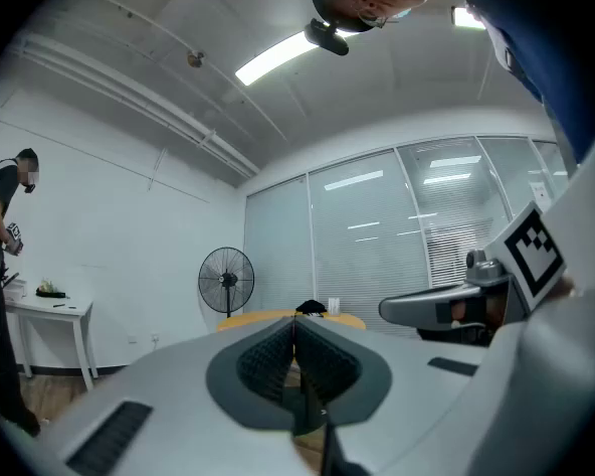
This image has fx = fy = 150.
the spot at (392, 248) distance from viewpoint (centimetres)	124.9
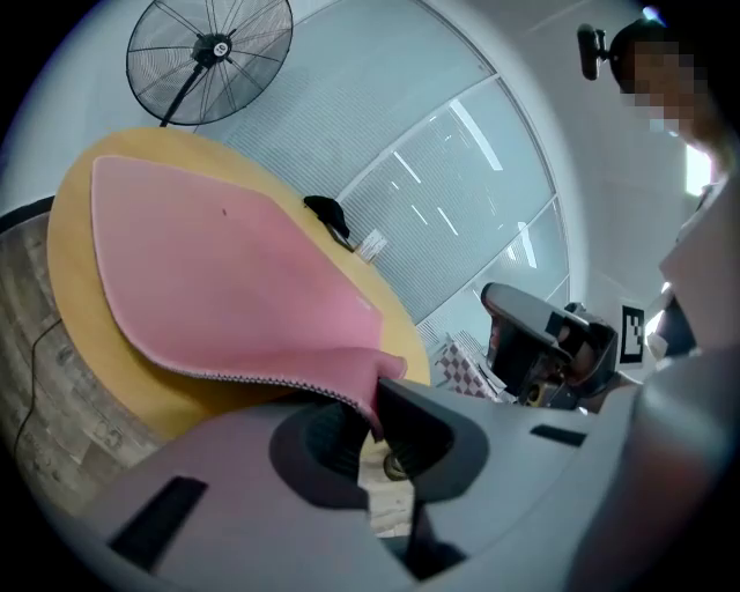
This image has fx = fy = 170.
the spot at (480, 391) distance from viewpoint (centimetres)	98.6
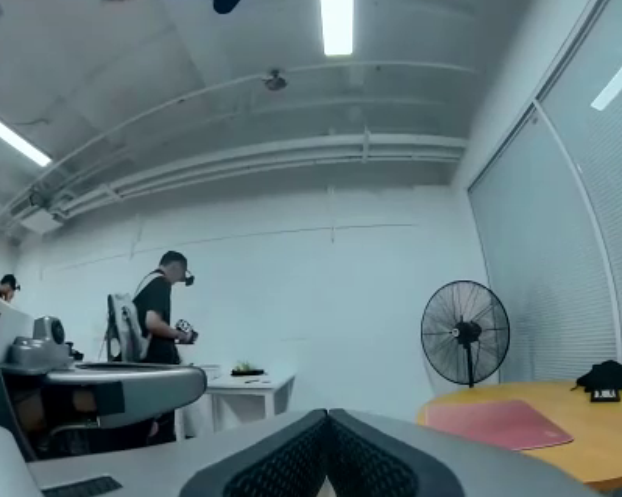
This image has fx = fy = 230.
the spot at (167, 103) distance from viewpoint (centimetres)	217.2
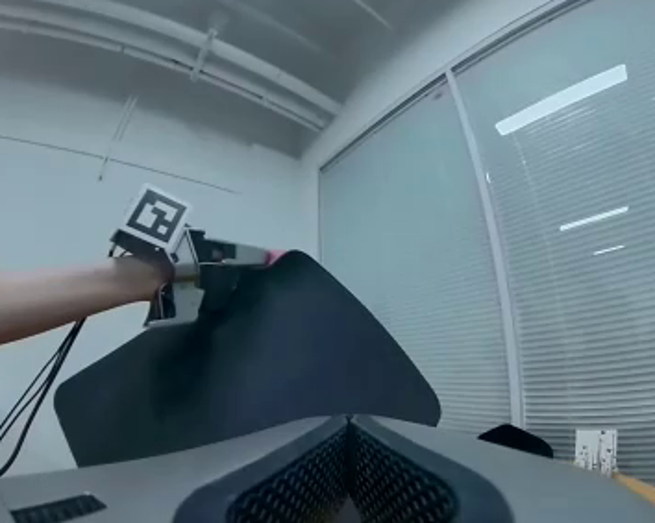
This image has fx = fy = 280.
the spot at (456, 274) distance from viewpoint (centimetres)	97.3
